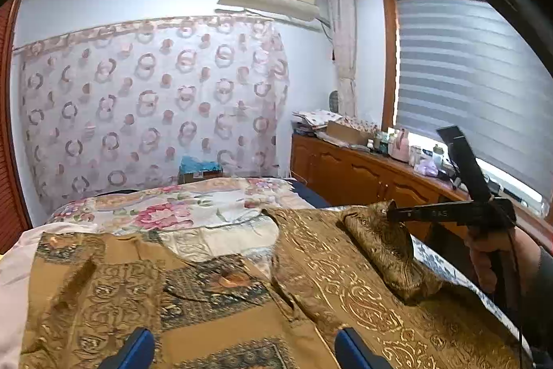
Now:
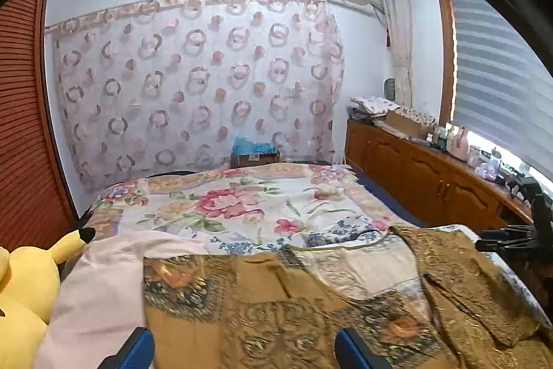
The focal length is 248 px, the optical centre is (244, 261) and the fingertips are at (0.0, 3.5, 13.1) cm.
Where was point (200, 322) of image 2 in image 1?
[61, 265]
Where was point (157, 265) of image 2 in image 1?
[49, 236]
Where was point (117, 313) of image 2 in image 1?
[24, 268]
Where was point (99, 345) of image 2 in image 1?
[12, 288]
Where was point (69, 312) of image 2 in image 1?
out of view
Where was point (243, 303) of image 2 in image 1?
[105, 264]
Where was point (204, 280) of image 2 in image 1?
[76, 245]
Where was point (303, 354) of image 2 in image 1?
[134, 296]
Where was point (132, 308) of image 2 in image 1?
[31, 262]
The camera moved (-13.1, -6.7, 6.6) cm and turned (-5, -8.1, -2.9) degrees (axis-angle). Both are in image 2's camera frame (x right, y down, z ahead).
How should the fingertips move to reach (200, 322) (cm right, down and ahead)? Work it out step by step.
Same point in image 1: (61, 265)
Lens distortion: too large to triangulate
Depth by eye ≈ 16.8 cm
Right of the camera ≈ -3.0 cm
Down from the camera ≈ 4.3 cm
From the fingertips = (right, down, depth) - fingertips = (-3.0, 4.3, 16.8) - (0.0, 3.5, 13.1) = (-3.0, 0.8, 3.7) cm
Between the fingers? no
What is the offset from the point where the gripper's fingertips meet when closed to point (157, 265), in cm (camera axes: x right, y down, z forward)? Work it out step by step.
Same point in image 1: (49, 236)
Lens distortion: too large to triangulate
Depth by eye ≈ 19.6 cm
Right of the camera ≈ -7.2 cm
Down from the camera ≈ 0.4 cm
From the fingertips = (right, down, depth) - fingertips = (-7.2, 0.4, 19.6) - (0.0, 3.5, 13.1) = (-7.2, -3.1, 6.5) cm
Between the fingers? no
